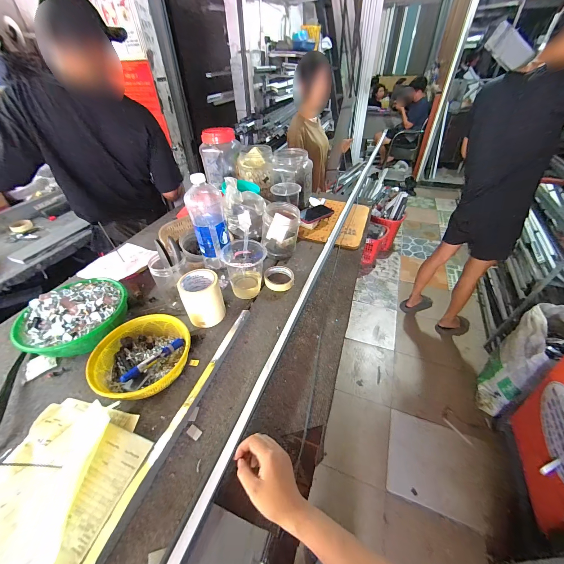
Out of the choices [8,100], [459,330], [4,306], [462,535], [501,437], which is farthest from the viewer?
[459,330]

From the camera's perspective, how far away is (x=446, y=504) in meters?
1.239

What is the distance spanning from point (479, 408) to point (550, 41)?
194.6 cm

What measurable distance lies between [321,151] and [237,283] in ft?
4.634

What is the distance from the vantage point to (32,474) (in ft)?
1.325

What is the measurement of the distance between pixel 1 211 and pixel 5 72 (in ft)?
2.351

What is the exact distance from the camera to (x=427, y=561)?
3.684ft

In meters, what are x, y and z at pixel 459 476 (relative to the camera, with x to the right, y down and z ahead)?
(0.915, 1.003, 1.315)

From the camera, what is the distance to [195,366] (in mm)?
576

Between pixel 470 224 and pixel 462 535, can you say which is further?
pixel 470 224

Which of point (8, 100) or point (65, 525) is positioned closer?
point (65, 525)

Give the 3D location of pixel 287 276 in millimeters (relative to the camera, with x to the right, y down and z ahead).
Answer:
(16, -17, 792)

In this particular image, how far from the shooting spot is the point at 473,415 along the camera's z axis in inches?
61.30

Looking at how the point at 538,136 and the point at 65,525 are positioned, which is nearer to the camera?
the point at 65,525

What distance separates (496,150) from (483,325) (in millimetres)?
1466

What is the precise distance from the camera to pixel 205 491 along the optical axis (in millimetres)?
383

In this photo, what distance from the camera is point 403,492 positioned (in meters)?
1.281

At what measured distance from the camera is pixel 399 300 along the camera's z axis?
2.383 meters

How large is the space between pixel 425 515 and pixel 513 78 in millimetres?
2231

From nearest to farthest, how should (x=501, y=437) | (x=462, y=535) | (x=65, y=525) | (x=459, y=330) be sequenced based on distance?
1. (x=65, y=525)
2. (x=462, y=535)
3. (x=501, y=437)
4. (x=459, y=330)

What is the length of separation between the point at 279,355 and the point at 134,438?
298 mm

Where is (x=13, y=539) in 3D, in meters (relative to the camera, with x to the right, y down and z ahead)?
(-0.377, 0.362, 0.358)

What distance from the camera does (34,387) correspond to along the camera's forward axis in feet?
1.837
